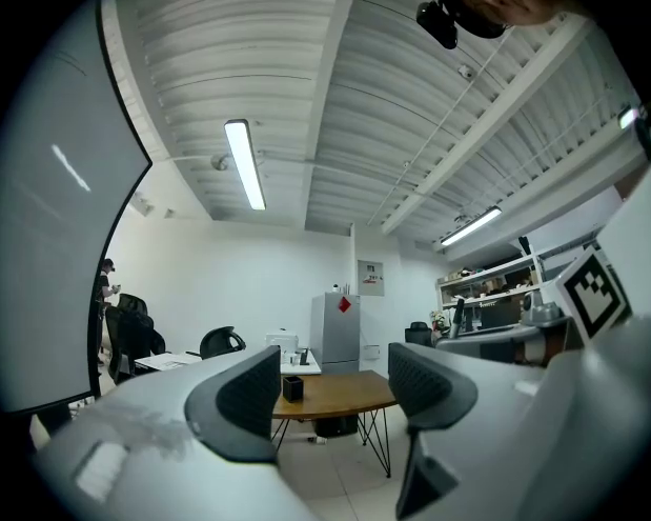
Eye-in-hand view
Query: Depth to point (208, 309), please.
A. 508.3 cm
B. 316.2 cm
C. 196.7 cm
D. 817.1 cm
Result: C
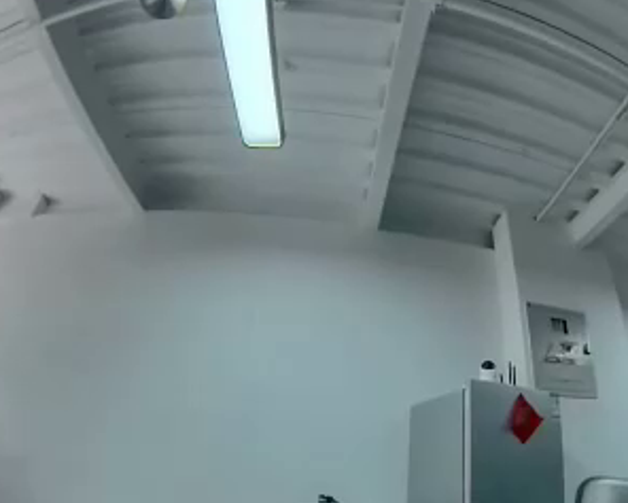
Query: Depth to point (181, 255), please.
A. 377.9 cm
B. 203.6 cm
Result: B
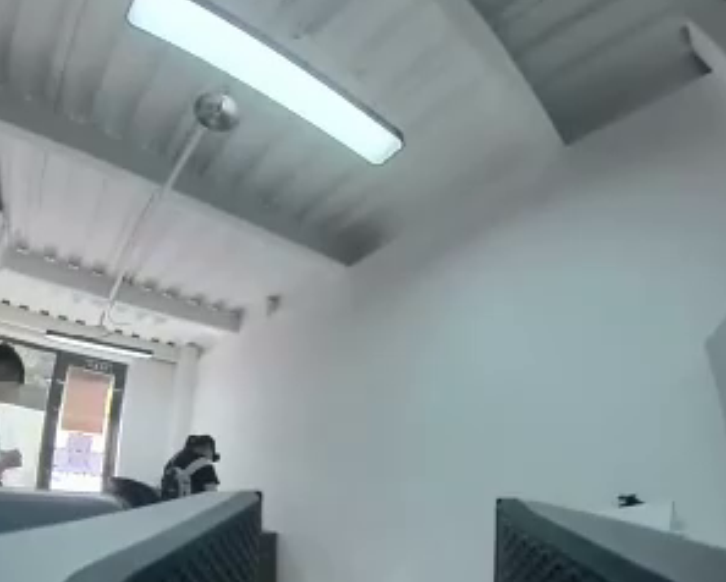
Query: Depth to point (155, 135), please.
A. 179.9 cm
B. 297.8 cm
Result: A
